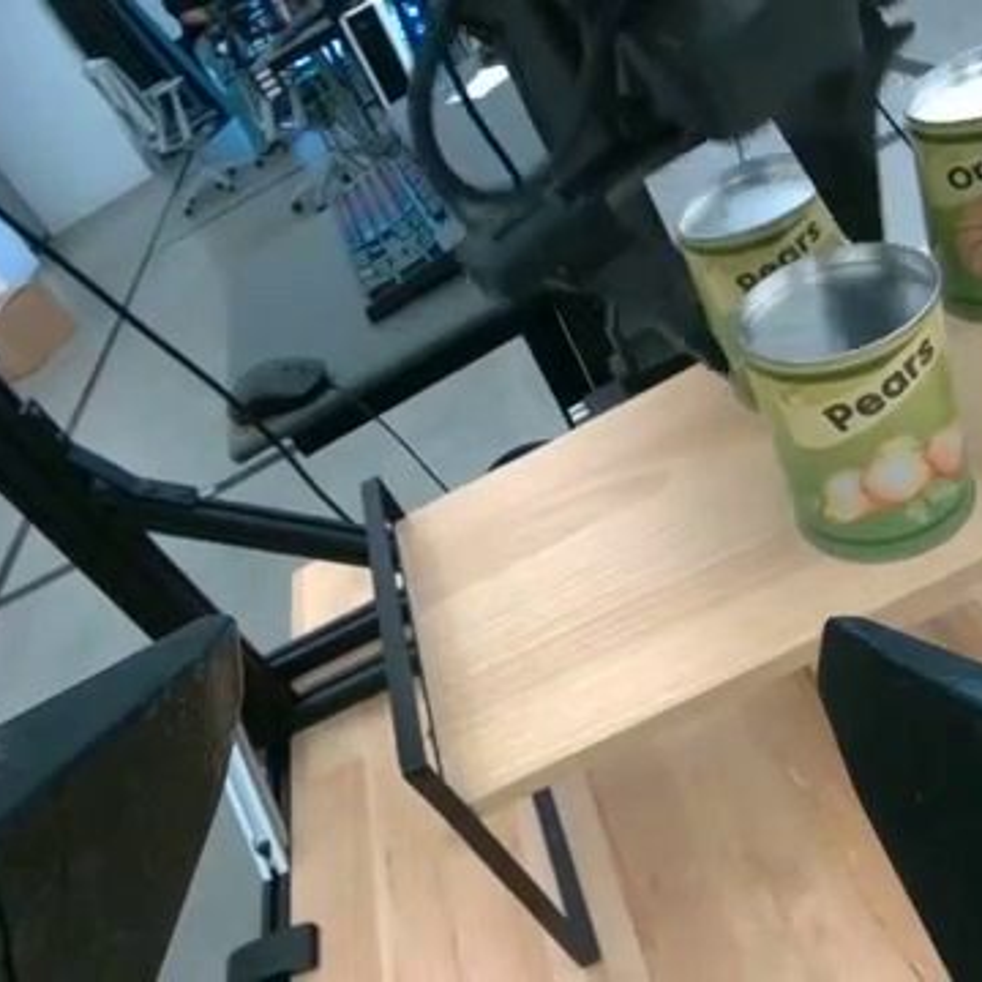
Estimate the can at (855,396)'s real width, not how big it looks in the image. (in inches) 2.5
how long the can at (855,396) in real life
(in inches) 4.7
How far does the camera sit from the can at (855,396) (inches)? 11.5
